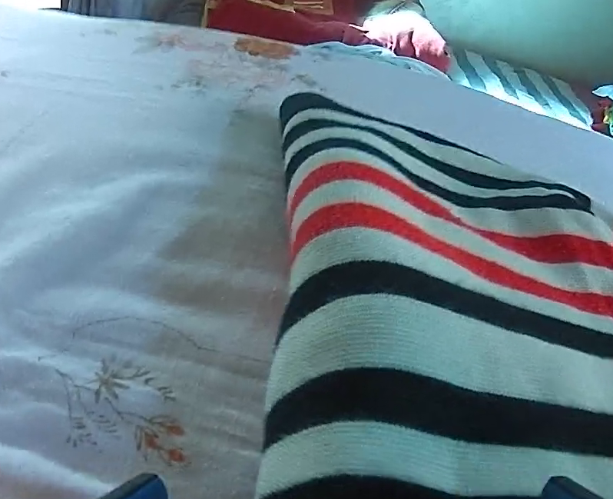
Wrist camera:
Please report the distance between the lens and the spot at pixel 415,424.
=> 15.8 centimetres
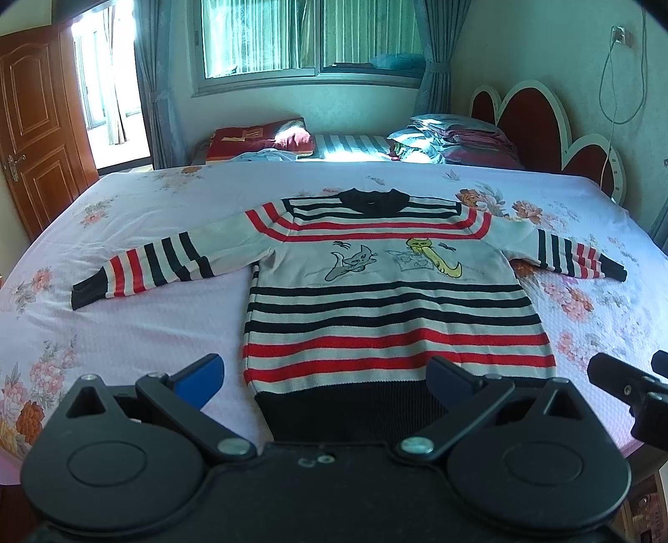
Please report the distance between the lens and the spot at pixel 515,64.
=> 133.7 centimetres
